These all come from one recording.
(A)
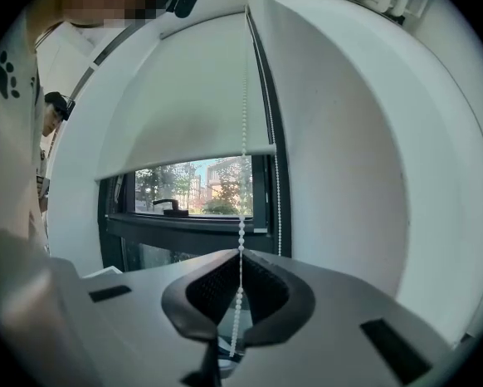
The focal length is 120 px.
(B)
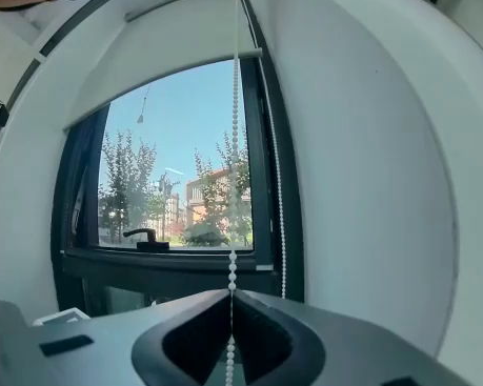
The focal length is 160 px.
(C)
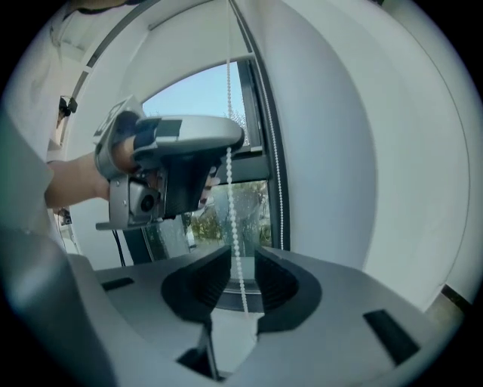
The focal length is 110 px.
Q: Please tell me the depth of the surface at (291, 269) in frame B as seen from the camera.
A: ~23.3 cm
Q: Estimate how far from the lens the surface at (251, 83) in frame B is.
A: ~37.4 cm
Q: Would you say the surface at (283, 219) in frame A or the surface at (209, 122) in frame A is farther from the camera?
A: The surface at (209, 122) in frame A
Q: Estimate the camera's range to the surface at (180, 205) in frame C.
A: ~11.8 cm
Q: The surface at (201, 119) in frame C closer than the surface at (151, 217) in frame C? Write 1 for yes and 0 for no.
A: 1
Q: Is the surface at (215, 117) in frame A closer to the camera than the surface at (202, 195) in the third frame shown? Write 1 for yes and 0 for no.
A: 0
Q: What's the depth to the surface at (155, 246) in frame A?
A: ~35.2 cm
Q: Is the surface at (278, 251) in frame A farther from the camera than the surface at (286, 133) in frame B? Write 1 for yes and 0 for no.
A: 0
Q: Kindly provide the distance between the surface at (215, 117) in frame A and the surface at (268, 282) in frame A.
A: ~34.6 cm
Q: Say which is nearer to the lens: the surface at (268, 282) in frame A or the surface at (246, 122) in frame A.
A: The surface at (268, 282) in frame A
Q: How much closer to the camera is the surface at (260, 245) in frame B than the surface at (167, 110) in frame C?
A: 13.9 cm
